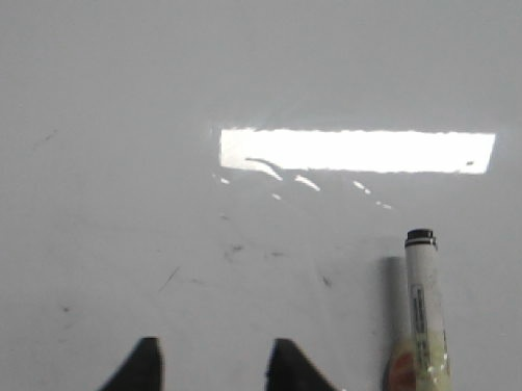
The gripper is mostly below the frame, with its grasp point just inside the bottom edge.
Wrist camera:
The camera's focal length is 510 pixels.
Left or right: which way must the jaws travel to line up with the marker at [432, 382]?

Hmm, right.

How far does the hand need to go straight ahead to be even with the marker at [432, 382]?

Something like 103 mm.

